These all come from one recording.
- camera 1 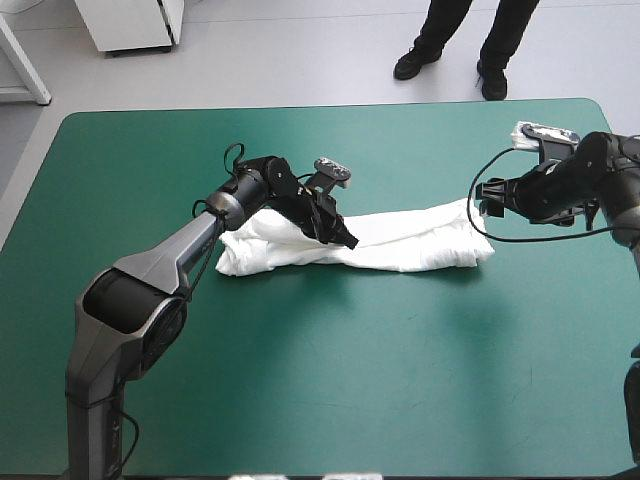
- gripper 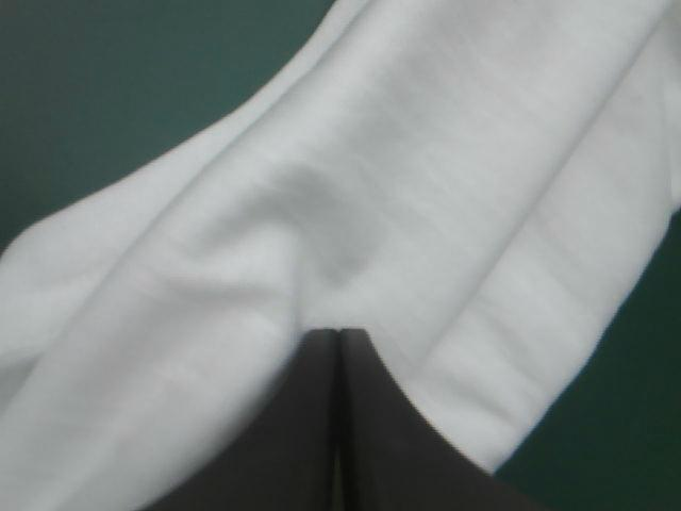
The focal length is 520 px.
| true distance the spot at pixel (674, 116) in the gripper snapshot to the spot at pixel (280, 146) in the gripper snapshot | 117 millimeters |
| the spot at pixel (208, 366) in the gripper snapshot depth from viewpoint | 108 millimeters |
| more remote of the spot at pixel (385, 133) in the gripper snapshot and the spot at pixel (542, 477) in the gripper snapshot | the spot at pixel (542, 477) in the gripper snapshot |
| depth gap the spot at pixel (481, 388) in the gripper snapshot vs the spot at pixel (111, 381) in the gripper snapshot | 25 millimeters |
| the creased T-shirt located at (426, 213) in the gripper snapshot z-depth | 126 millimeters |
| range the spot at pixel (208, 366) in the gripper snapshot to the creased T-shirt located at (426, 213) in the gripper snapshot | 60 millimeters |
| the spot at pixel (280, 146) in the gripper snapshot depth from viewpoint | 113 millimeters |
